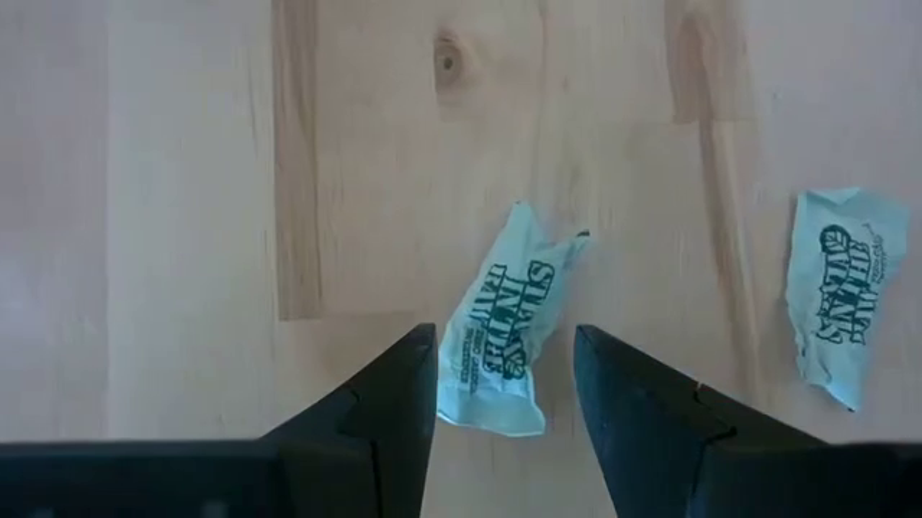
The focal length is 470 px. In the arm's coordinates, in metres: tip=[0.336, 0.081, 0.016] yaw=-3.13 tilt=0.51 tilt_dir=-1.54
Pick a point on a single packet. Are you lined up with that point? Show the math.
Single packet: at (497, 338)
Spot straight below the gripper: (507, 344)
Offset right in the picture ≈ -0.002 m
Offset up in the picture ≈ 0.001 m
Picture right, in the arm's axes = (cos(yaw), sin(yaw)) = (cos(-3.13), sin(-3.13)) = (-1.000, -0.012)
Picture up, in the arm's axes = (-sin(yaw), cos(yaw)) = (0.012, -1.000)
Move = offset right × picture right + offset up × picture up = -0.002 × (-1.000, -0.012) + 0.001 × (0.012, -1.000) = (0.002, -0.001) m
New position = tip + move = (0.336, 0.081) + (0.002, -0.001) = (0.338, 0.080) m
Length of the move = √(0.002² + (-0.001)²) = 0.002 m
Lined up (within 0.02 m)? 0.002 < 0.02, so yes
